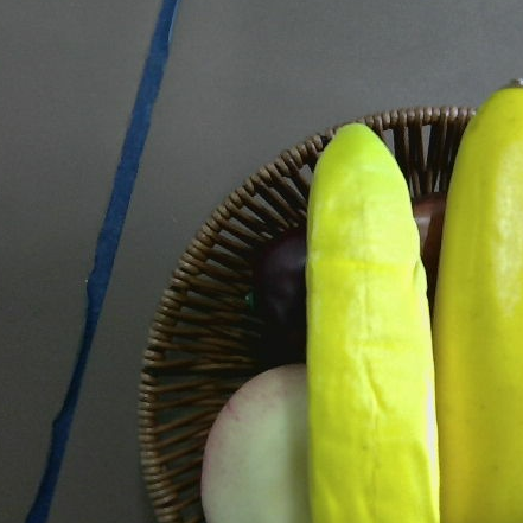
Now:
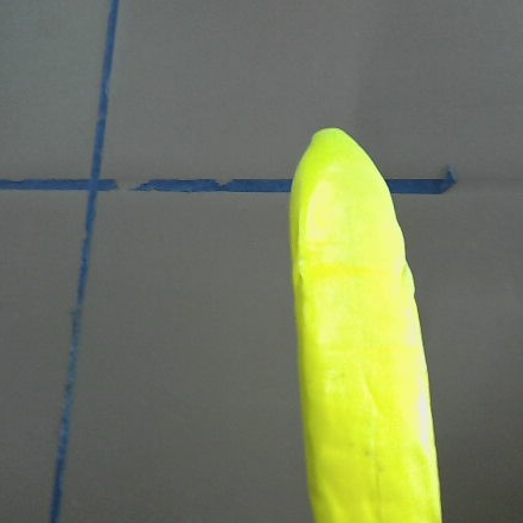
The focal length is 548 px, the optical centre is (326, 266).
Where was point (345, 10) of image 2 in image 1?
out of view
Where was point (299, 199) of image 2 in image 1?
moved
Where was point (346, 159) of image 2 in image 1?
moved
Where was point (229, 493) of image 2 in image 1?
out of view
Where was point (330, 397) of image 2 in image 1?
moved
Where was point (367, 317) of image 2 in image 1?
moved
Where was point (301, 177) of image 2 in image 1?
moved
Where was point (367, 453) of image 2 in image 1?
moved
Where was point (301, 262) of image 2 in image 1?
moved
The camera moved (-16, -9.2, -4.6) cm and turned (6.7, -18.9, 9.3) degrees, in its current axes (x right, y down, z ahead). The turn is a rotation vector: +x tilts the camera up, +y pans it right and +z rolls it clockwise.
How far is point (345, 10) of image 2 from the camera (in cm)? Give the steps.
In image 1: out of view, so can't triangulate
Estimated depth ≈ 41.0 cm
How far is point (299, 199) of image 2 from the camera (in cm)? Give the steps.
In image 1: it moved, so can't triangulate
Estimated depth ≈ 14.8 cm
